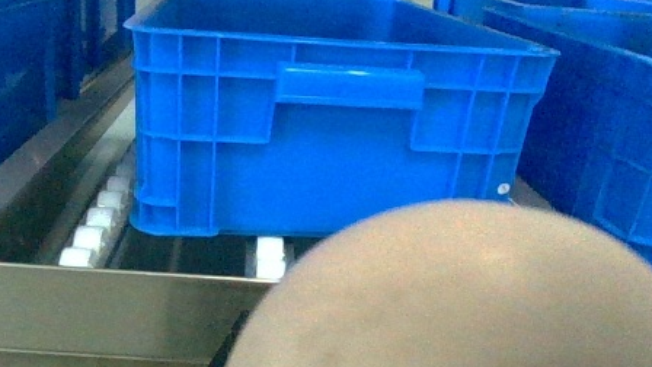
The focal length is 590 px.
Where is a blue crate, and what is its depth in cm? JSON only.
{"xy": [300, 114], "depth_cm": 43.7}
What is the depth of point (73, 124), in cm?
67.5
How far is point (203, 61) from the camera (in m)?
0.418
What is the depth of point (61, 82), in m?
0.726
